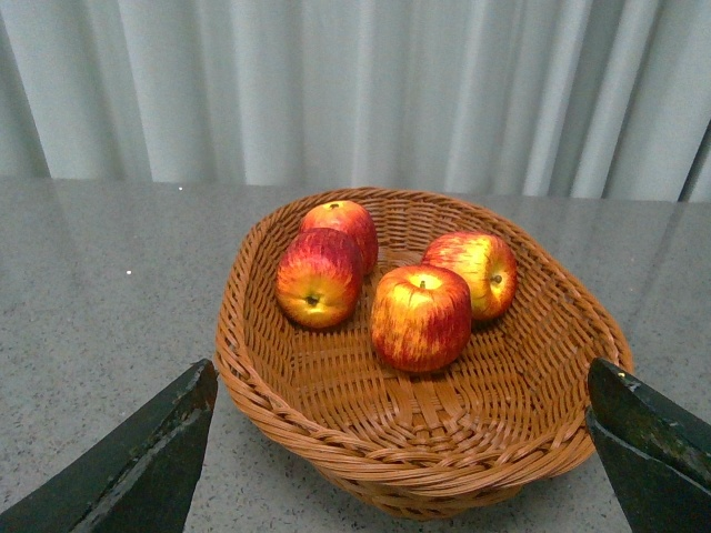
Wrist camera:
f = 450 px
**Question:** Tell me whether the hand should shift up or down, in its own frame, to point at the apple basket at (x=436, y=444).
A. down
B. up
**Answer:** A

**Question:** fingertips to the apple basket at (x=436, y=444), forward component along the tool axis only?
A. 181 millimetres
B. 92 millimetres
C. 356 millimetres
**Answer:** B

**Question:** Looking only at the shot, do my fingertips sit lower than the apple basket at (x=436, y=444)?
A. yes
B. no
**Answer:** B

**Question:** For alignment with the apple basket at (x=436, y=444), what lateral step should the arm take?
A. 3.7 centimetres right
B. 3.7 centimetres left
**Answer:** A

